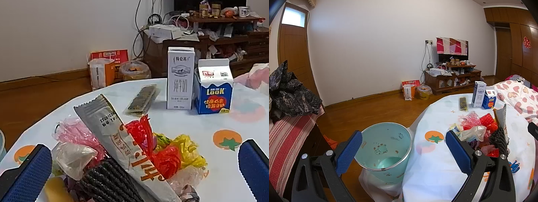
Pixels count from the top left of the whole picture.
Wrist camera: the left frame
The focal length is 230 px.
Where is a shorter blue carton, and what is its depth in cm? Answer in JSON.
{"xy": [213, 85], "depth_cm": 44.7}
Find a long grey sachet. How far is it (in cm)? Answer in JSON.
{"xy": [123, 148], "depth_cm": 20.7}
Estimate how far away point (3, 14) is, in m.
1.751
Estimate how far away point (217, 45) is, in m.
2.143
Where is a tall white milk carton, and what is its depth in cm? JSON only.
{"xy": [180, 78], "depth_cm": 46.8}
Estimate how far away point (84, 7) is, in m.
1.986
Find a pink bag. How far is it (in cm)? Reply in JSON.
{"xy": [79, 133], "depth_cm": 27.4}
